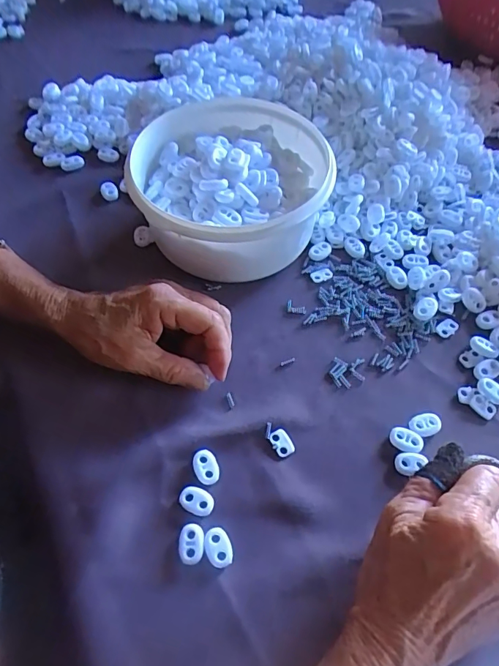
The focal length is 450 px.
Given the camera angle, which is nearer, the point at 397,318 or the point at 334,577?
the point at 334,577

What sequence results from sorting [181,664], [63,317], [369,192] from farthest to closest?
1. [369,192]
2. [63,317]
3. [181,664]

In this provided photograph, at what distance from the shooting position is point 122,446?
307 mm

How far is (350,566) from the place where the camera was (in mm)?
276

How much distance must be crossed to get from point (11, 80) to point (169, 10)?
9.23 inches

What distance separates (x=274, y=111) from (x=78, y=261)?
8.50 inches

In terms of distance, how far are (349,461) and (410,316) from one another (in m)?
0.133

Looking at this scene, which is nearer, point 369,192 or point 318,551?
point 318,551

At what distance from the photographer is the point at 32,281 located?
1.082 feet

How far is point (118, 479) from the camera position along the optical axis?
0.295 meters

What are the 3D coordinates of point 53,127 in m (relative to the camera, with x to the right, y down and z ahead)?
(-0.205, -0.214, 0.474)

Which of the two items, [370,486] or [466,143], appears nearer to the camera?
[370,486]

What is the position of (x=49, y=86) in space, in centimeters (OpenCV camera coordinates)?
(-22.4, -27.5, 50.7)

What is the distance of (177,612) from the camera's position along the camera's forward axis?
26.5 centimetres

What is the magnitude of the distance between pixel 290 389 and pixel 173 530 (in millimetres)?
126

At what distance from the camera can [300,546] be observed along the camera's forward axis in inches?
11.14

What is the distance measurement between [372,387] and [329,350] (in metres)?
0.043

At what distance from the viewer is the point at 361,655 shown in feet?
0.713

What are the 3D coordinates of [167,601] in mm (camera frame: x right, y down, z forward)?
(-48, 158, 267)

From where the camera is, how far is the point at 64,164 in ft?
1.498

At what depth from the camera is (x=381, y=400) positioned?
13.19 inches

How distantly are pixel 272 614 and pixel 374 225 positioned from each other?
31.8 centimetres

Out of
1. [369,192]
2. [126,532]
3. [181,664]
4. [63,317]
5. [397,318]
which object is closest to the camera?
[181,664]
